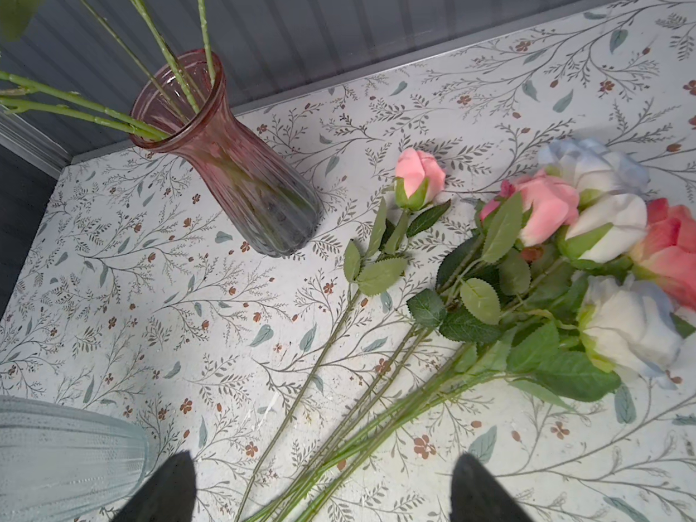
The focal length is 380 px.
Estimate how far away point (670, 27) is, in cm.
39.5
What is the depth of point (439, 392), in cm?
33.9
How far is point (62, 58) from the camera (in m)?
0.622
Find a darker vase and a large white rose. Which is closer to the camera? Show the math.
Darker vase: at (269, 201), depth ≈ 39.5 cm
Large white rose: at (629, 335), depth ≈ 26.2 cm
Comparison: 26.2 < 39.5
Closer to the camera: large white rose
